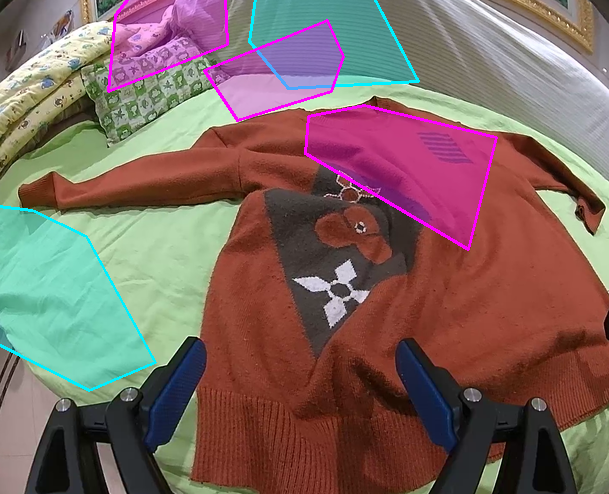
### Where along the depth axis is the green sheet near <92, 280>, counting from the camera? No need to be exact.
234 mm.

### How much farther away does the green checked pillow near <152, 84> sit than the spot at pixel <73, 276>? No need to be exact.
298 mm.

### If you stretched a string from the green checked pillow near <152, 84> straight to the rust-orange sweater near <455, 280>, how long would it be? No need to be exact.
810 mm.

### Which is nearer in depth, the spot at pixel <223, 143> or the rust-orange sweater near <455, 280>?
The rust-orange sweater near <455, 280>.

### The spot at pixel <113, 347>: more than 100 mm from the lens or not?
Yes.

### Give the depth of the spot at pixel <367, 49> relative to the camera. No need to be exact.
518 mm.

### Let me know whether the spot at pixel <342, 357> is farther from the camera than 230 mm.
No.

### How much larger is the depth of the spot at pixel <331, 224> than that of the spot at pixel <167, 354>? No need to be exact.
73 mm.

